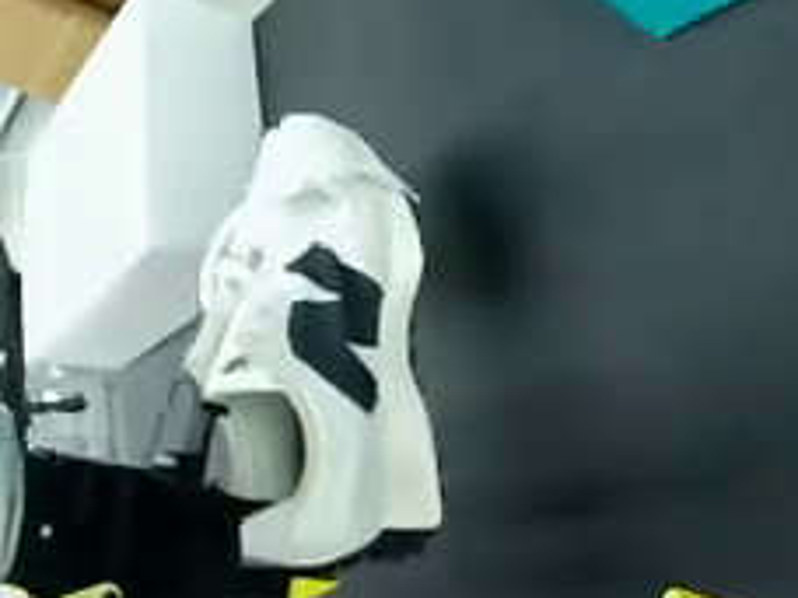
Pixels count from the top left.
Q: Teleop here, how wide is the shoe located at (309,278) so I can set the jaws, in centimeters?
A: Around 13.0 cm across.
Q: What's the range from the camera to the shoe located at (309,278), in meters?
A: Roughly 0.416 m from the viewpoint.
